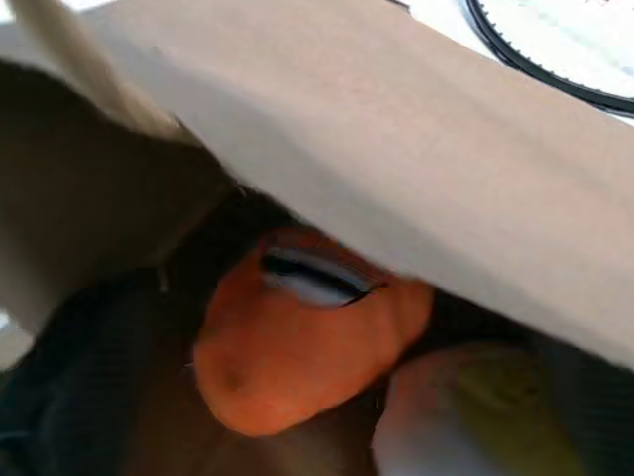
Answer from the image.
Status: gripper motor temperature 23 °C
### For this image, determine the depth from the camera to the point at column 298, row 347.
roughly 11.7 centimeters

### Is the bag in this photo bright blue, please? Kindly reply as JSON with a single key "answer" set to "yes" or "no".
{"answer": "no"}

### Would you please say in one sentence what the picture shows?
The picture shows a close view into a brown bag holding an orange item with a white and black band and a pale item with a yellowish patch.

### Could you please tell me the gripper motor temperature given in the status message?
It is 23 °C.

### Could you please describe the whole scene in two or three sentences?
The view looks down into a brown, paper-like bag with a pale handle at the upper left. Inside are a soft-looking orange item with a white and black band and, partly in view, a pale item with a yellowish patch. Dark gripper fingers show at the edges, and a black curved strip lies on a white surface outside the bag.

